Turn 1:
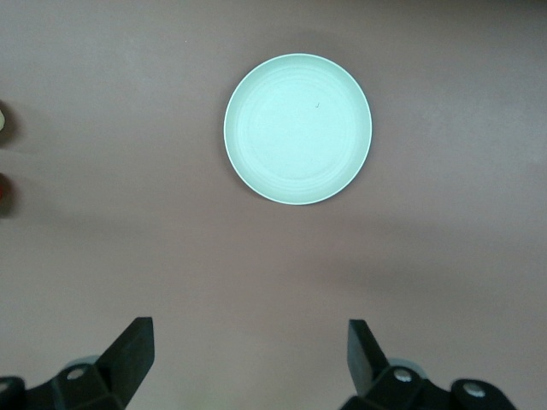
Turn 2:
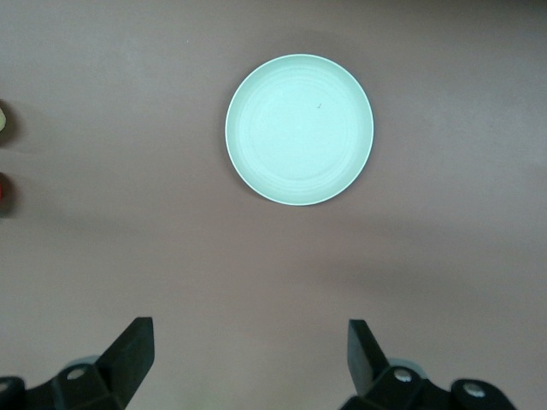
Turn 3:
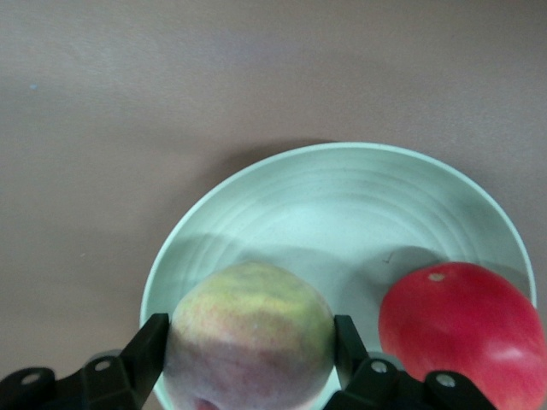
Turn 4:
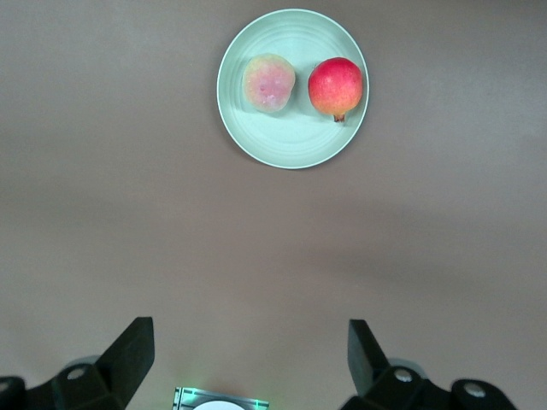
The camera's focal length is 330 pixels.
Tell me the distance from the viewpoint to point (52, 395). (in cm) 9.7
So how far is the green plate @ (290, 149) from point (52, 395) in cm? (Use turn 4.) 46.3
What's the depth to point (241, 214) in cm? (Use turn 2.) 55.4
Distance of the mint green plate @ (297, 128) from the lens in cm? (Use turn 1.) 51.9
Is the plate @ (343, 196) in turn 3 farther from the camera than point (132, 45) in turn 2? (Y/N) N
